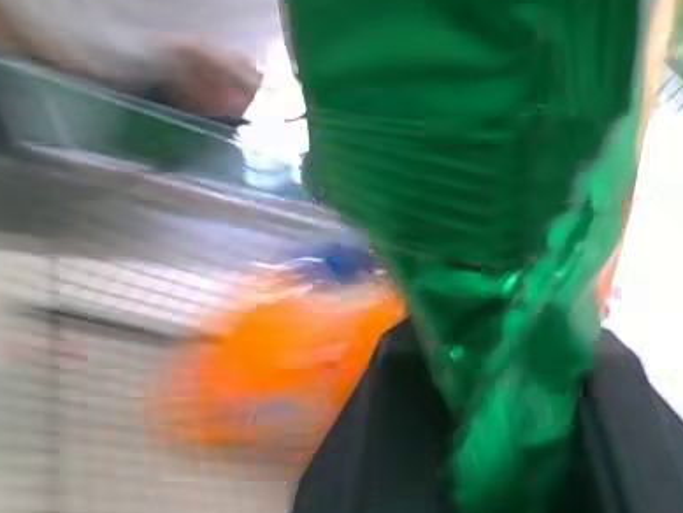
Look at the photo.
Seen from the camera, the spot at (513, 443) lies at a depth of 6.1 cm.
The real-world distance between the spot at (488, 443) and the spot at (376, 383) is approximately 1.3 cm.
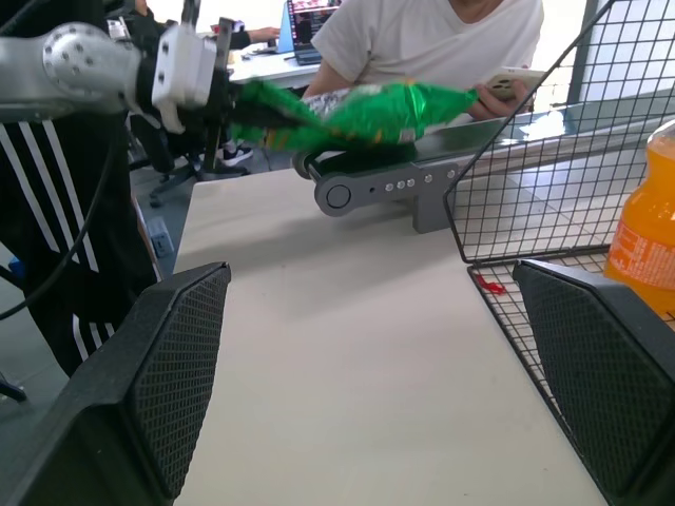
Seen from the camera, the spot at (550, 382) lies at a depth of 8.6 cm.
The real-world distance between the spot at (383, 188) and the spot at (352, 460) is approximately 23.7 cm.
